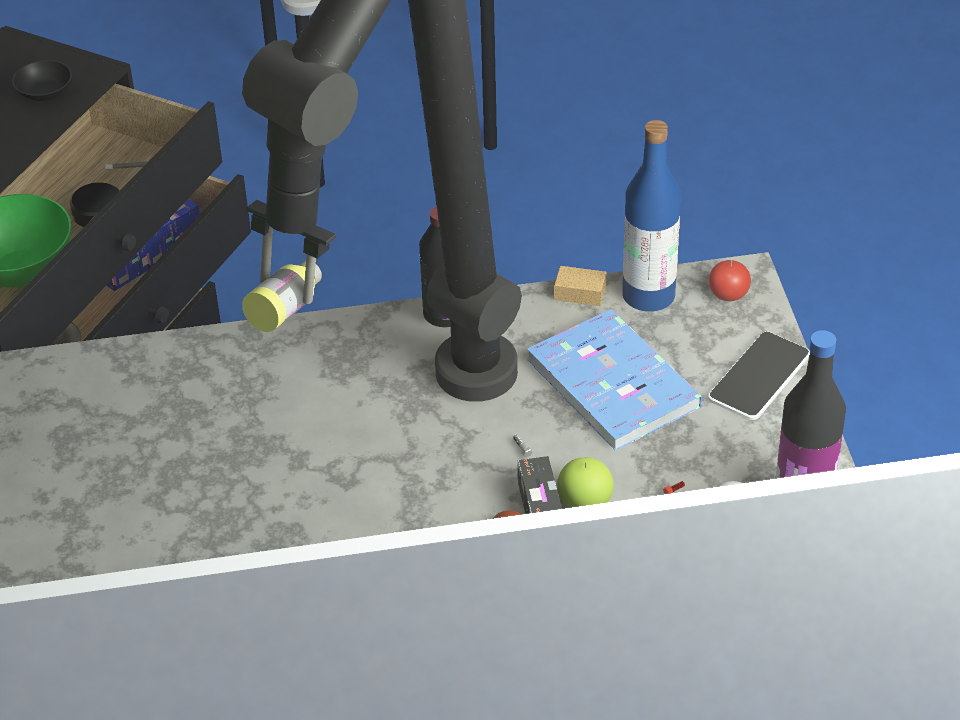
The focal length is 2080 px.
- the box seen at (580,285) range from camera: 2.96 m
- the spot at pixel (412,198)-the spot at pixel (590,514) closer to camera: the spot at pixel (590,514)
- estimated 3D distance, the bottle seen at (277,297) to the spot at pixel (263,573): 0.45 m
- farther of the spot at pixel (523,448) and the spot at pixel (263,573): the spot at pixel (523,448)
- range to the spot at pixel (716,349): 2.90 m
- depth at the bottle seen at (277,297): 2.40 m
